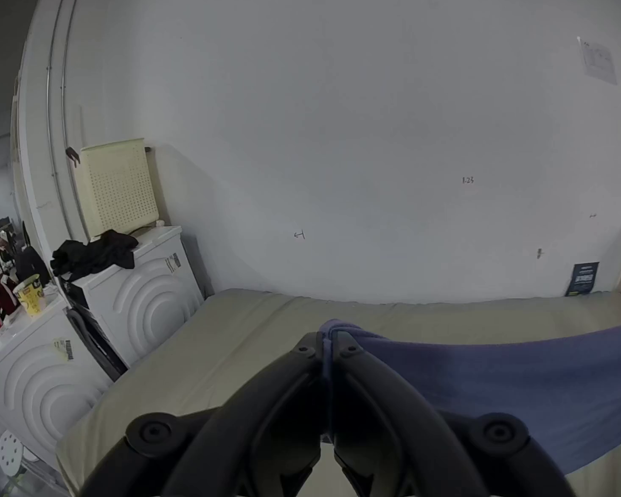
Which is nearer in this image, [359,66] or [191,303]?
[359,66]

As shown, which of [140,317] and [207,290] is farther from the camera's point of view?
[207,290]

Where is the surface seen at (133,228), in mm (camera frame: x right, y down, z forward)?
(-904, -81, 1017)

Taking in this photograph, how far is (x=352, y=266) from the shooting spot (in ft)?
3.222

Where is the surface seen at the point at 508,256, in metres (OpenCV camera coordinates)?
(0.753, 0.045, 0.717)

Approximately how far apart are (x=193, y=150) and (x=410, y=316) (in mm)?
1210

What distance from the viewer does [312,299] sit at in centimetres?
103.0

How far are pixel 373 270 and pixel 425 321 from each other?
0.295 meters

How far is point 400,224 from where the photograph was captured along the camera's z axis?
0.833 m

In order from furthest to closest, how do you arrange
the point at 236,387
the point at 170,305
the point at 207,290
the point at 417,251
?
the point at 207,290 > the point at 170,305 > the point at 417,251 > the point at 236,387

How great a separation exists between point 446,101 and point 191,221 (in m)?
1.313

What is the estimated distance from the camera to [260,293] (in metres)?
1.109

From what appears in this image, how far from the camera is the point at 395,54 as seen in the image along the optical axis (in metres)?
0.583

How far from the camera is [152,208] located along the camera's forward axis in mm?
1126

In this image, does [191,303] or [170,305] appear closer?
[170,305]

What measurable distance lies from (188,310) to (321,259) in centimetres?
75.2

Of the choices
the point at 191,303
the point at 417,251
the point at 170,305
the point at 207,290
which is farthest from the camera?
the point at 207,290

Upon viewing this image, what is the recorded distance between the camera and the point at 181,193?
1.173 m

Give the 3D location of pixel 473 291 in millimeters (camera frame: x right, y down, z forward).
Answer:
(656, 187, 828)

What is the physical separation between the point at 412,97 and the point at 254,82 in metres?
0.607

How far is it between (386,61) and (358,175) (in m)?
0.417

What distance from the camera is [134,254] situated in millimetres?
855

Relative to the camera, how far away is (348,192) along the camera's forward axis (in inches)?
33.72
